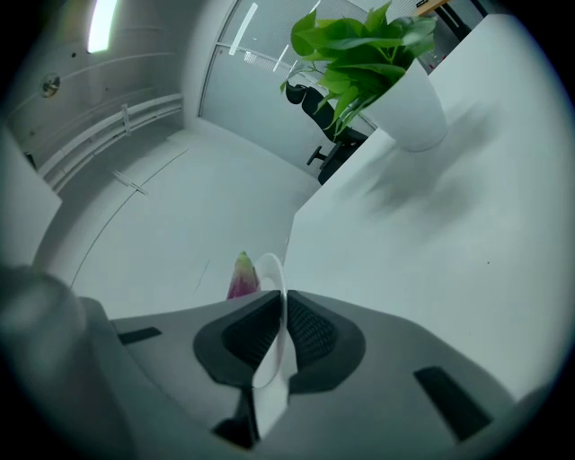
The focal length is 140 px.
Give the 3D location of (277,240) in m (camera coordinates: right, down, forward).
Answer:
(-0.105, 0.143, 1.468)

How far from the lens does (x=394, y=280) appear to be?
0.109m

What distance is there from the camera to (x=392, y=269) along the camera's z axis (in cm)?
11.7

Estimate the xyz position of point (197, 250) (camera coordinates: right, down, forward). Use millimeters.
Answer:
(-795, 204, 1074)

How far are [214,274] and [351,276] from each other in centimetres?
118.5

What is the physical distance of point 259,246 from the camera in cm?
134.3

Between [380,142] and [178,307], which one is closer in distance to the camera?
[380,142]

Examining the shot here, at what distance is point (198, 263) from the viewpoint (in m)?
1.031

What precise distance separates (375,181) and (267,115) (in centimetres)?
194.9

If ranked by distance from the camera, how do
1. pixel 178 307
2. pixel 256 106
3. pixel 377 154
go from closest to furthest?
pixel 377 154, pixel 178 307, pixel 256 106

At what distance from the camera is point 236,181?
5.118 ft

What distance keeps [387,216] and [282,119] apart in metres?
1.958

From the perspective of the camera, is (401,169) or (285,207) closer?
(401,169)

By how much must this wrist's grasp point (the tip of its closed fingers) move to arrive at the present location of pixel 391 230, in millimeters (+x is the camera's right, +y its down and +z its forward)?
(131, -49, 32)

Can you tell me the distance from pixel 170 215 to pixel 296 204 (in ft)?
4.811

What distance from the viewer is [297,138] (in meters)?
1.687

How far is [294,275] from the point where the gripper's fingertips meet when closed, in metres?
0.213

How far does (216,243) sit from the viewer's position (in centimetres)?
117.0

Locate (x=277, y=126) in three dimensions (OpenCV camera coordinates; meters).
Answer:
(-0.130, -1.367, 1.590)

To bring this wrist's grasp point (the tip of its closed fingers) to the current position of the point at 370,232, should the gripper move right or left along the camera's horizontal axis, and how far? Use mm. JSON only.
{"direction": "right", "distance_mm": 121}

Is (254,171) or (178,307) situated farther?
(254,171)

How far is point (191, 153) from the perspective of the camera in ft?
4.889

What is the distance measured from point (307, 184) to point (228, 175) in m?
1.183

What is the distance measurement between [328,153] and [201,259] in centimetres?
201.6

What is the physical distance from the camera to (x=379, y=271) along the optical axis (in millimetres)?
130

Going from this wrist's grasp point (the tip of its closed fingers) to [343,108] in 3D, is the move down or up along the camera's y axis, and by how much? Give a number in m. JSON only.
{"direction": "up", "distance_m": 0.189}

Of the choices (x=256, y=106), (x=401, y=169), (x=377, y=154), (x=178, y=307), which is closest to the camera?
(x=401, y=169)
